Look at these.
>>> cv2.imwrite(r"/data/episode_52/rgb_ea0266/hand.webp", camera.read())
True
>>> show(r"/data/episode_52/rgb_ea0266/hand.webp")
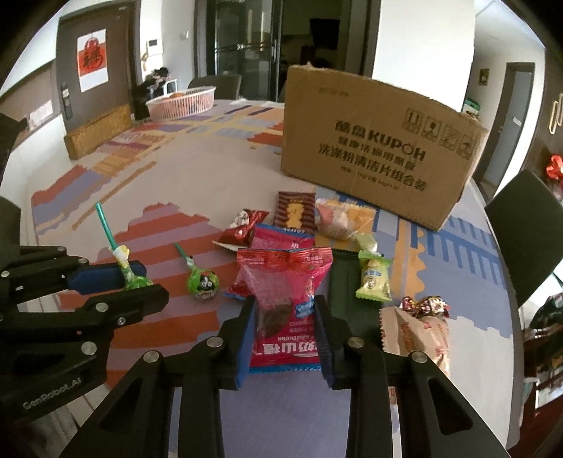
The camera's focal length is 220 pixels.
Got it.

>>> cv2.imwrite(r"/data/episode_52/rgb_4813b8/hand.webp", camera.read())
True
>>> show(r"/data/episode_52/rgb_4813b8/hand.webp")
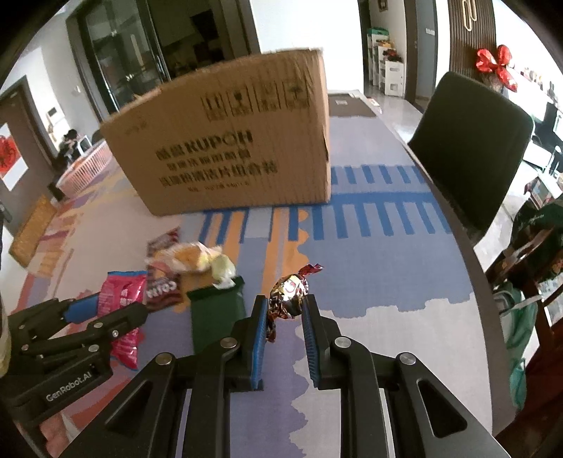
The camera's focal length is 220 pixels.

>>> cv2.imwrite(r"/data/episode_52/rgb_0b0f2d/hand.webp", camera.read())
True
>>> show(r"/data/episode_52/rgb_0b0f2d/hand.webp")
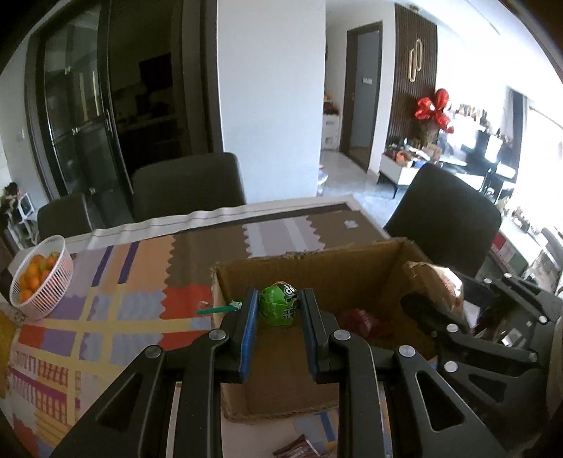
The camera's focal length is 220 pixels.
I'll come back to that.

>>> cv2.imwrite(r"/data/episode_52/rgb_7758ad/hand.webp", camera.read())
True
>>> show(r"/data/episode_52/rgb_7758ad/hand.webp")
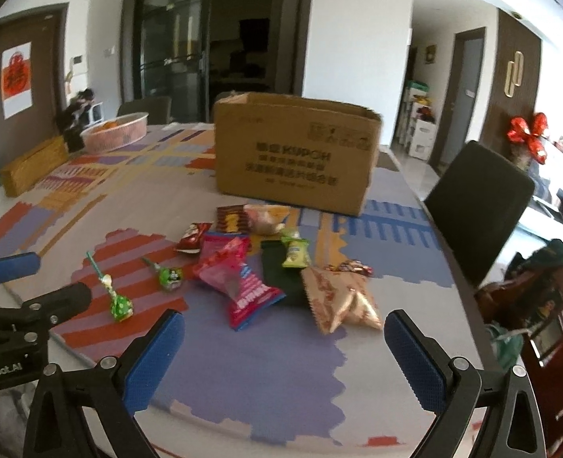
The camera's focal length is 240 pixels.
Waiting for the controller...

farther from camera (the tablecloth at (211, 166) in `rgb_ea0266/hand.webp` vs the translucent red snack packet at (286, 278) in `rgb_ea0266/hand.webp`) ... The tablecloth.
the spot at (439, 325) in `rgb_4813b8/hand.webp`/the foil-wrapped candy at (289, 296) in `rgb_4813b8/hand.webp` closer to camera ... The foil-wrapped candy at (289, 296) in `rgb_4813b8/hand.webp`.
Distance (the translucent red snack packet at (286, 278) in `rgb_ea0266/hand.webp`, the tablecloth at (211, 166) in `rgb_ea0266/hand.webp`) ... 27 cm.
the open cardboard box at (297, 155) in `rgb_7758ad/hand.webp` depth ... 32 cm.
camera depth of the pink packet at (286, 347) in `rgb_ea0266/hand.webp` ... 10 cm.
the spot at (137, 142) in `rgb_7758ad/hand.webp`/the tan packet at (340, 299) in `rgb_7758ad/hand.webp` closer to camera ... The tan packet at (340, 299) in `rgb_7758ad/hand.webp`.
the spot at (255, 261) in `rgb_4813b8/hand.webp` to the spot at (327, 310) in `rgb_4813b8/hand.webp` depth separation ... 4 cm.
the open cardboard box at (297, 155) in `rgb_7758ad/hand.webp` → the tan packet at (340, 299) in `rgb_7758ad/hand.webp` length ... 20 cm.
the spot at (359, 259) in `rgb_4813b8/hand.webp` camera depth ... 18 cm.
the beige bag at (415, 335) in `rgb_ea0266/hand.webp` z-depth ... 11 cm.
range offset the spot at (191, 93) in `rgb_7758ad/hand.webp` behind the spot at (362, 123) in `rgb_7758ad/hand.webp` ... 132 cm.
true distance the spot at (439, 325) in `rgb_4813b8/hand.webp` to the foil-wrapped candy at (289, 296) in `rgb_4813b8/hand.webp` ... 13 cm.
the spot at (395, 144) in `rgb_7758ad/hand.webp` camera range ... 358 cm.
